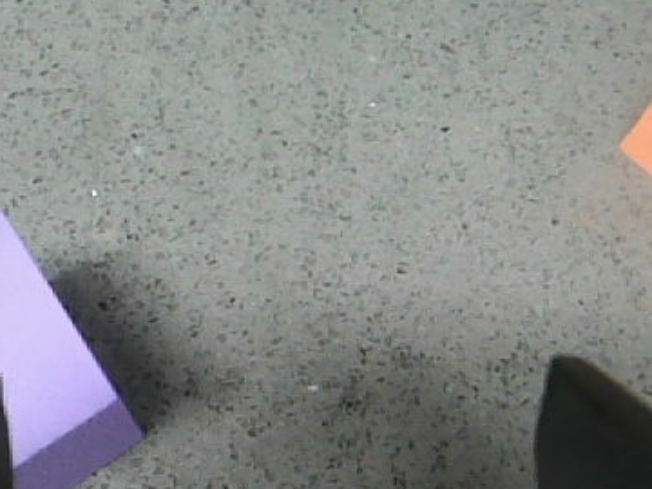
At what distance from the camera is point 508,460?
0.908ft

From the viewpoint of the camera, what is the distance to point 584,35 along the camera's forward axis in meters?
0.332

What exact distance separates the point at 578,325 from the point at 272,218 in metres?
0.104

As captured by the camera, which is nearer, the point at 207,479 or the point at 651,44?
the point at 207,479

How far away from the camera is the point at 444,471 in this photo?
10.78 inches

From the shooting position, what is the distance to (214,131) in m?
0.306

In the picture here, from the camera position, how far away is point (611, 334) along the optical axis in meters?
0.293

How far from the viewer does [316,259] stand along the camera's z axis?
0.961 feet

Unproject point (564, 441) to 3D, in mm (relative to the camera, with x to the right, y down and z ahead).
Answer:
(28, 23, 111)

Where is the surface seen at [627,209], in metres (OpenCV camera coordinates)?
(0.101, -0.012, 0.309)

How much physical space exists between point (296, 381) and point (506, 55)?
14.2 centimetres

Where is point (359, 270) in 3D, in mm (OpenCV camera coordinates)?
(11, 8, 293)

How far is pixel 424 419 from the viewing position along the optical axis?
27.9cm

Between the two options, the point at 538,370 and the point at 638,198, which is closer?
the point at 538,370

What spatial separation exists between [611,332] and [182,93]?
0.536 feet

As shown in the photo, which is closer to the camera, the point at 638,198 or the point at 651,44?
the point at 638,198

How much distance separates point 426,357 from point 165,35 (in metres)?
0.146

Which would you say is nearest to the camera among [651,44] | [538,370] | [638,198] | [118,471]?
[118,471]

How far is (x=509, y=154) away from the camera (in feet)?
1.025

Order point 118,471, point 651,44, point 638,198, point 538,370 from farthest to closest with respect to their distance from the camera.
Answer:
point 651,44
point 638,198
point 538,370
point 118,471

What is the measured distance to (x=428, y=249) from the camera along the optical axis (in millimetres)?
298

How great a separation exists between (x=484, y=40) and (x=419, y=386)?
131 mm

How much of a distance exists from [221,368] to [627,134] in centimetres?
16.3
